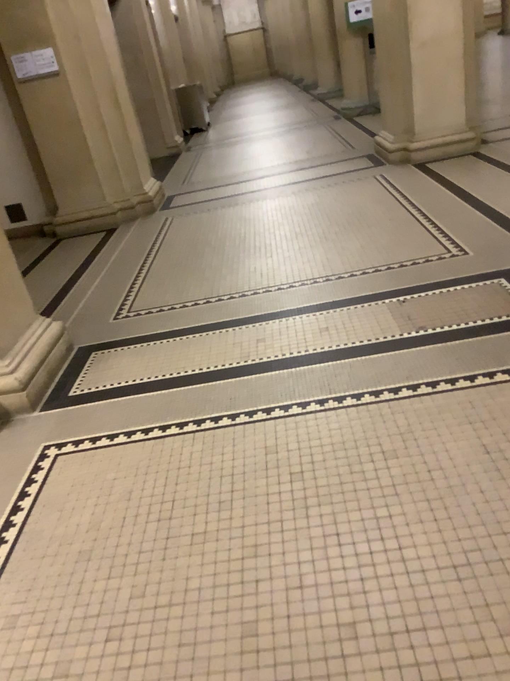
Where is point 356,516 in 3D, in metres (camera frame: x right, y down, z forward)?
(0.33, 0.60, 1.82)

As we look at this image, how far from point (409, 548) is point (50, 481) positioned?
144cm

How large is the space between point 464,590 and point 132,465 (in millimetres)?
1331

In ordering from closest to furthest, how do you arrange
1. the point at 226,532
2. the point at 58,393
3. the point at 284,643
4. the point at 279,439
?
the point at 284,643 → the point at 226,532 → the point at 279,439 → the point at 58,393

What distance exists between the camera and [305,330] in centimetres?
311

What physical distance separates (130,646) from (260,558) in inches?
17.4

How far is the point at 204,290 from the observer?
3.94 m

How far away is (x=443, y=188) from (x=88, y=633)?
4532 mm

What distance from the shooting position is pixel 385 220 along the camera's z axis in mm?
4500

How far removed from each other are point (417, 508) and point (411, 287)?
178 cm

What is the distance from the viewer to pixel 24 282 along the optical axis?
4469mm

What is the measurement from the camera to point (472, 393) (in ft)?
7.43

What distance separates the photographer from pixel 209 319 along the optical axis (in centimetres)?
347

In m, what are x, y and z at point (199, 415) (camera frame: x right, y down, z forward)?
(-0.25, 0.37, 2.53)

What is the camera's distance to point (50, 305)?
169 inches

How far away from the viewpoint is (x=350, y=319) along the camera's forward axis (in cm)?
311

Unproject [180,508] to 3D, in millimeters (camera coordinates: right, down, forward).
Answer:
(-263, 630, 2014)

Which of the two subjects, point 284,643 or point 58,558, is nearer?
point 284,643

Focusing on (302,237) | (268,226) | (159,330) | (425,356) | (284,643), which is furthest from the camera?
(268,226)

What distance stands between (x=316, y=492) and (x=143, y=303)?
2.32 m

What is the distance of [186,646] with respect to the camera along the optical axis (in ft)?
5.01

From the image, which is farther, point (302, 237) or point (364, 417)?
point (302, 237)

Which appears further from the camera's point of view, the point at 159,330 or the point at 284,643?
the point at 159,330
